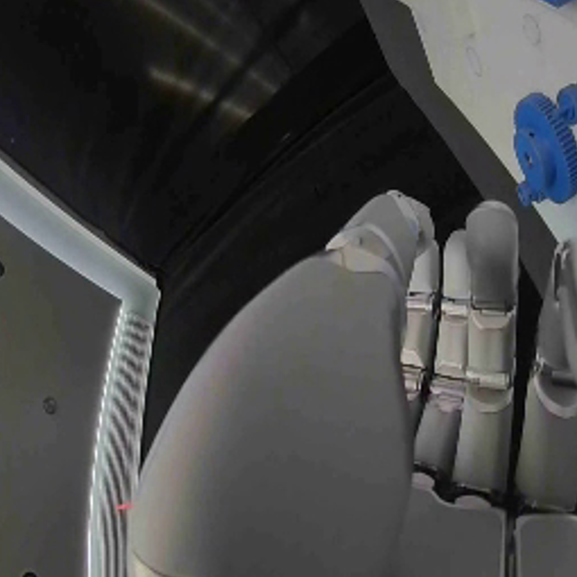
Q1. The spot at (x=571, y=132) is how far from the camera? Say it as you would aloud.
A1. Ten centimetres

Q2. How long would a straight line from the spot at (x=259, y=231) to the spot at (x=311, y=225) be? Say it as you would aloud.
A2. Twenty-three centimetres

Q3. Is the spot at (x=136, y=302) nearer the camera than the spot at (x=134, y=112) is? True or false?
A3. False

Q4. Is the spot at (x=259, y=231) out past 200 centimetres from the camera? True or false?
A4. False

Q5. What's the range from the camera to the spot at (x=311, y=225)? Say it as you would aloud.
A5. One hundred three centimetres

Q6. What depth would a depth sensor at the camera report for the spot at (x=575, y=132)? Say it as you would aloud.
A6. Ten centimetres

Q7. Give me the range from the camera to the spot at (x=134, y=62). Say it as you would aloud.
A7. Ninety-two centimetres

